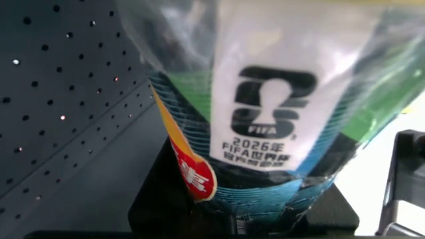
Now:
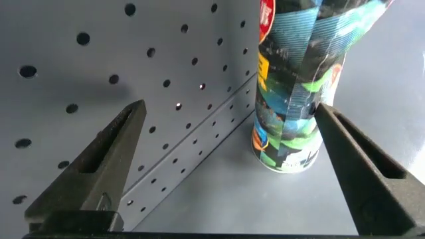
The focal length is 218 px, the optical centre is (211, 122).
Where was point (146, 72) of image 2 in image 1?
[56, 80]
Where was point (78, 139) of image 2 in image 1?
[9, 120]
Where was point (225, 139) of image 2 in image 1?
[125, 129]
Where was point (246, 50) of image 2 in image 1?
[130, 67]
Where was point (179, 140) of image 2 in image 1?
[85, 127]
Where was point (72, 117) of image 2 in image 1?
[5, 106]
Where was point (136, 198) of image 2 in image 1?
[52, 170]
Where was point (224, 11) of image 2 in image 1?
[109, 46]
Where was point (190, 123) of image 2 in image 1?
[92, 115]
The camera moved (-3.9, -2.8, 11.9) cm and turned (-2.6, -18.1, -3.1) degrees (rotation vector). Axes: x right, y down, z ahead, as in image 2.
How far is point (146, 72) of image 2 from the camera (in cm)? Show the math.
Match in image 1: (56, 80)
Lens distortion: small
Without the rotation = (56, 80) rotated by (2.6, 18.1, 3.1) degrees = (144, 71)
Disparity in x = 144 - 146 = -2 px, too small to triangulate
Estimated depth ≈ 12.4 cm
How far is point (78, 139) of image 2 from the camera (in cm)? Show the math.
Match in image 1: (9, 120)
Lens distortion: small
Without the rotation = (9, 120) rotated by (2.6, 18.1, 3.1) degrees = (111, 104)
Disparity in y = 104 - 139 = -35 px
Pixels from centre = 104 - 122 = -18 px
Depth = (focal length * move down - pixels from centre * move ahead) / disparity = (218 * (-2.8) - (-18) * 11.9) / (-35) = (-610.4 - (-214.2)) / (-35) = -396.2 / (-35) = 11.3 cm
